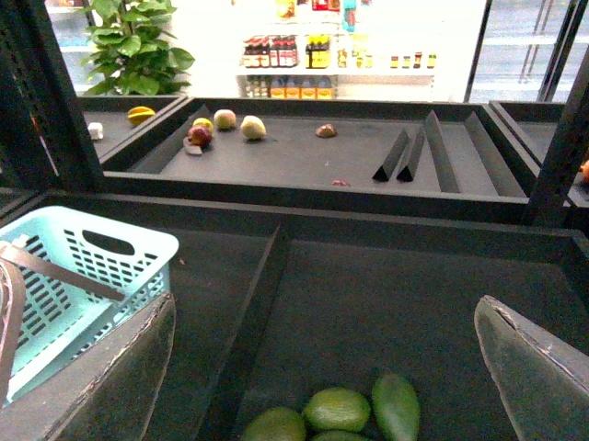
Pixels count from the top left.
### In terms of distance from the camera, by what margin does the point at (x=442, y=133) exceed the point at (x=39, y=345)? Answer in inches. Return JSON.
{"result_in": 25.4}

### How much more distant from the viewpoint is the point at (x=57, y=199) than the point at (x=383, y=219)? Answer in inches. Return JSON.
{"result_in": 5.6}

### How far is the point at (x=383, y=219) from the point at (x=588, y=317)? Answer in inches. Return JSON.
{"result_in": 15.4}

### Guess how far the point at (x=41, y=237) is from the lens. Answer in inches. Return JSON.
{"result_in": 23.9}

### I'd like the distance from the camera to the point at (x=588, y=317). Answer in inches. Return JSON.
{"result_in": 24.5}

### Please estimate how far the point at (x=41, y=237) lies from the point at (x=39, y=345). Answer in inches. Return JSON.
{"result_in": 7.0}

